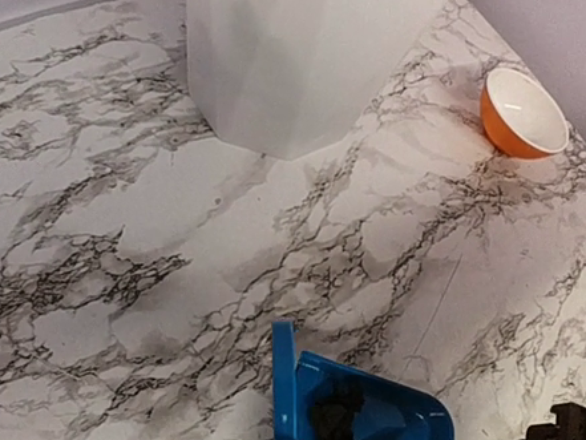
* **measured depth of the small orange bowl seen at <525, 113> (centimeters):** 47.9
* **camera-nearest of pixel <93, 162> and pixel <360, 430>:** pixel <360, 430>
* **estimated depth of pixel <148, 81> (centimeters):** 39.2
* **which nearer pixel <417, 217> or pixel <144, 356>:** pixel <144, 356>
